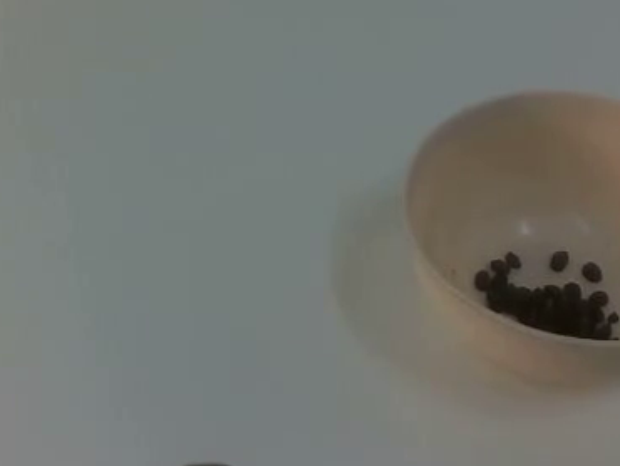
the spot at pixel (x=528, y=264) vs the spot at pixel (x=158, y=450) farther: spot at pixel (x=528, y=264)
the bowl at (x=557, y=160) camera distance (mm): 503
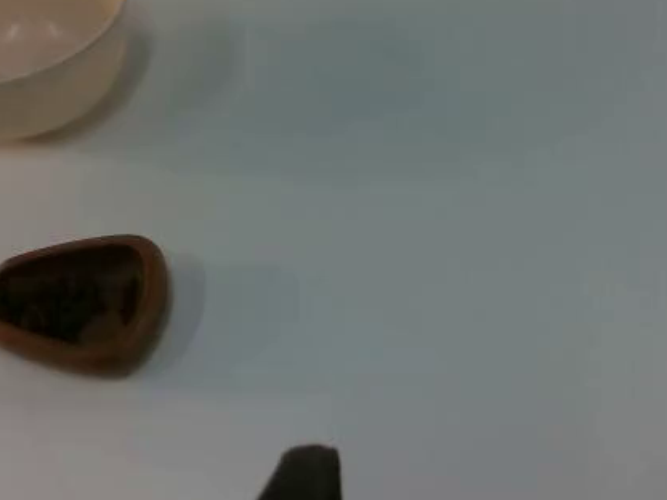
the cup at (x=71, y=303) vs the bowl at (x=4, y=28) farther: bowl
the spot at pixel (x=204, y=497) camera distance (mm): 422
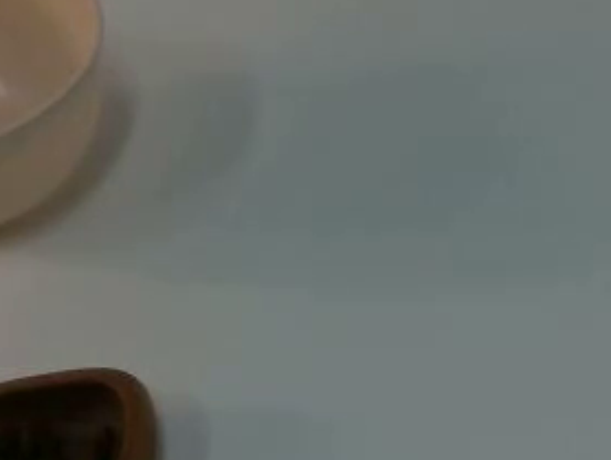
the spot at pixel (x=497, y=117) vs the spot at pixel (x=319, y=408) farther: spot at pixel (x=497, y=117)
the spot at pixel (x=141, y=170) camera distance (mm): 607
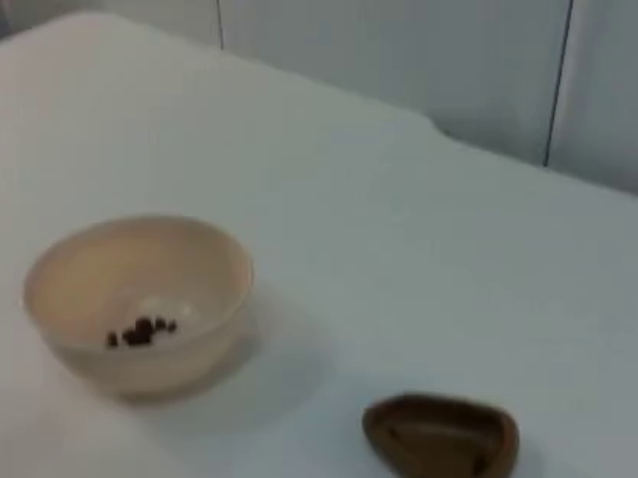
the cup at (x=442, y=445) vs the spot at pixel (x=411, y=224) farther: spot at pixel (x=411, y=224)
the bowl at (x=137, y=299) camera distance (mm): 669
